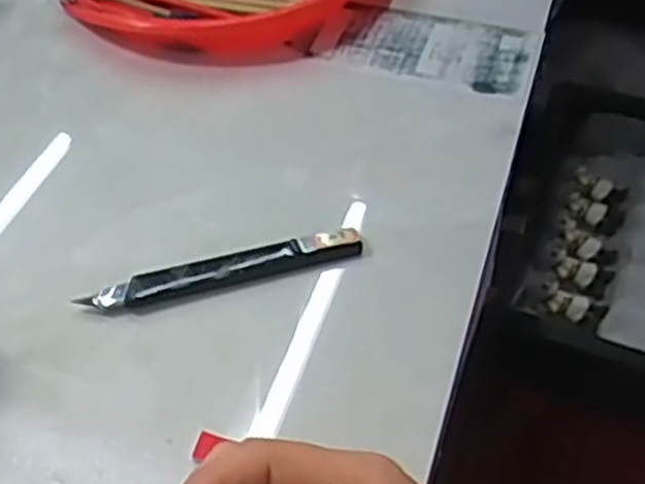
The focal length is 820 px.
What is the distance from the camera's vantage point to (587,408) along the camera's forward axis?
0.631 meters

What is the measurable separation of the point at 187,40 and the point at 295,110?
8.9cm

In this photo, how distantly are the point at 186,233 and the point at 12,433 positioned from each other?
0.143m

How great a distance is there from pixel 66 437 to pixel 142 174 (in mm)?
171

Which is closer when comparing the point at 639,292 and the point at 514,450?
the point at 514,450

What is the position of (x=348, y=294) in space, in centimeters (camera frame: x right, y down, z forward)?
(1.1, 2.5, 40.2)

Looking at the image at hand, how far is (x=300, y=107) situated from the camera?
1.655 feet

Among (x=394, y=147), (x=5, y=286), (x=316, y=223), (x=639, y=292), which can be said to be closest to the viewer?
(x=5, y=286)

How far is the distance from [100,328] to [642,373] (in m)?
0.403

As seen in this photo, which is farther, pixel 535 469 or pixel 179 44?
pixel 535 469

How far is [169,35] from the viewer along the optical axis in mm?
520

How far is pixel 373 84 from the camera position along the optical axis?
1.732 feet

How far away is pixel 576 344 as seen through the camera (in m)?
0.626

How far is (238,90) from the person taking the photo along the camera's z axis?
1.683ft

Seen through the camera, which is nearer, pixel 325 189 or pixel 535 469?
pixel 325 189

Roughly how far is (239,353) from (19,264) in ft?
0.404

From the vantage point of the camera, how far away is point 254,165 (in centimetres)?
47.0

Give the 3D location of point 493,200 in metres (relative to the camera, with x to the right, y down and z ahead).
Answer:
(0.088, -0.022, 0.460)

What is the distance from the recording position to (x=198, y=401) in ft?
1.193

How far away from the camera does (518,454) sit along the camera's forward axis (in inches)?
25.24

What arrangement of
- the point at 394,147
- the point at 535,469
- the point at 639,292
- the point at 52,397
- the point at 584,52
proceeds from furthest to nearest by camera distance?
the point at 584,52, the point at 639,292, the point at 535,469, the point at 394,147, the point at 52,397

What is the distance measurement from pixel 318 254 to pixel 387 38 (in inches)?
8.07

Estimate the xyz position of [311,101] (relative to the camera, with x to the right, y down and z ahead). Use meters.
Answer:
(-0.008, -0.086, 0.511)
